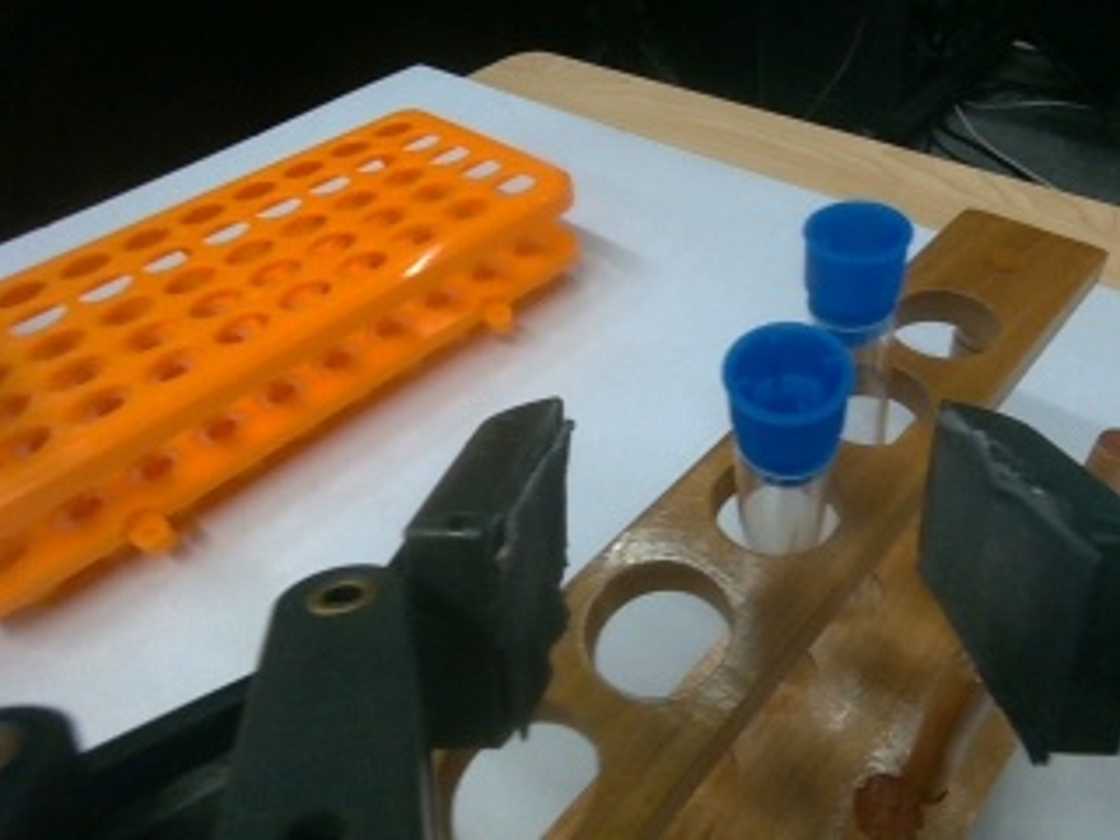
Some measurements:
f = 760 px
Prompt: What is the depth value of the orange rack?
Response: 9.4 inches.

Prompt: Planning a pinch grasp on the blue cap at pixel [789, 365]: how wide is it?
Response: 0.6 inches.

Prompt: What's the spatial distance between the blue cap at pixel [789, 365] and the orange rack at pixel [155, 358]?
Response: 8.9 inches.

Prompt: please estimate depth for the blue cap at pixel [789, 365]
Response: 3.9 inches.

